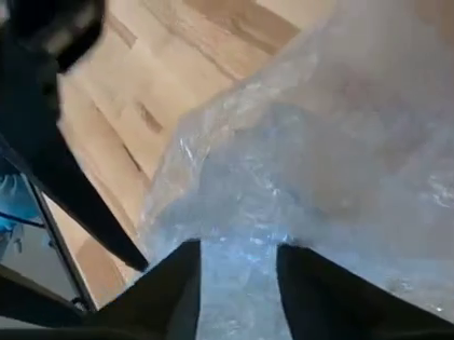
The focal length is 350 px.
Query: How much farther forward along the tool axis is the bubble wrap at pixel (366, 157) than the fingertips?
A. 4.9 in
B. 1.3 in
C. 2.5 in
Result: A. 4.9 in
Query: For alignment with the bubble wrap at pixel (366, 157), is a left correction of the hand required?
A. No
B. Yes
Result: A. No
